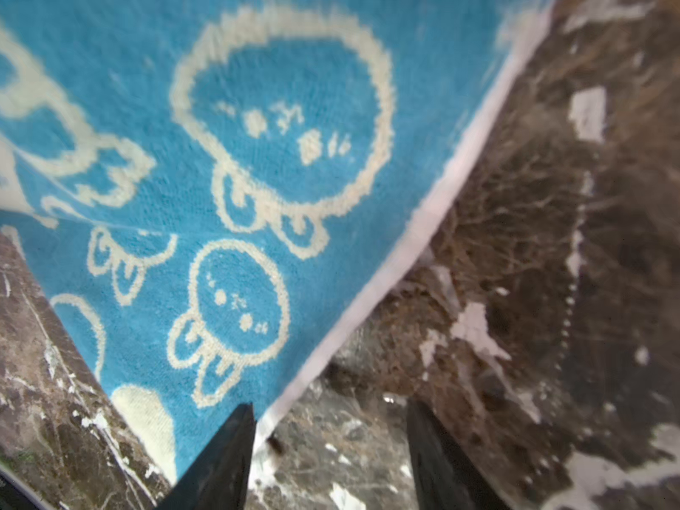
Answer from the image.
> What distance separates the surface at (231, 301) from the camera in centimetres? Roughly is fine.
11 cm
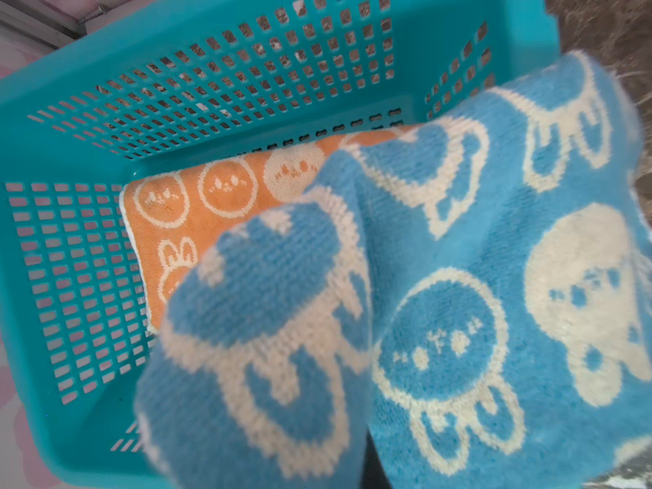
> What distance separates the surface at (623, 440) from the camera in centimetres? Roughly is fine.
10 cm
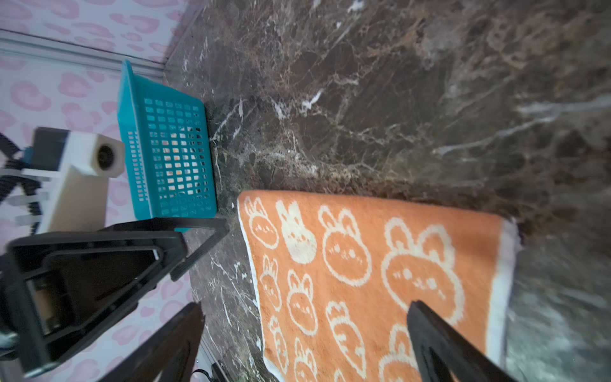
> What distance separates the surface at (388, 272) from the camera in centimetres? Roughly is fine.
15 cm
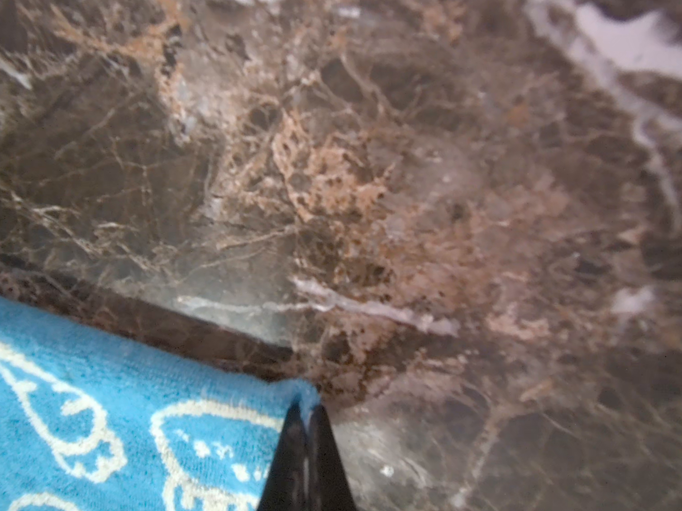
> What distance separates the surface at (541, 395) from the camera in centimetres? Roughly is fine.
9 cm
